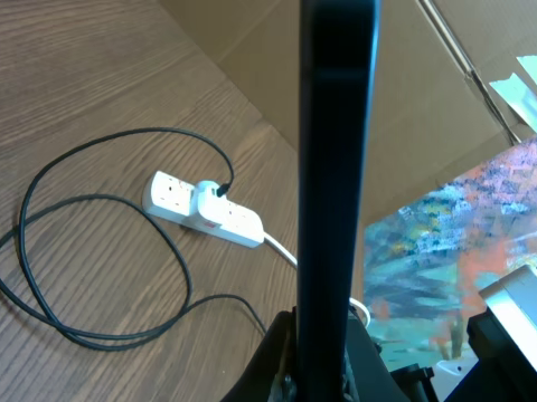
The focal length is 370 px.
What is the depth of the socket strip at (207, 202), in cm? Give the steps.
Actual span ≈ 7.0 cm
Opposite edges: (198, 230), (214, 184)
Span in pixels = √((214 − 198)² + (230 − 184)²) = 49 px
Depth = focal length × actual span ÷ span in pixels = 370 × 7.0 ÷ 49 = 52.9 cm
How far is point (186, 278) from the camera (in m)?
0.482
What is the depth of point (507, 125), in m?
0.866
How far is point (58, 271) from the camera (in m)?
0.367
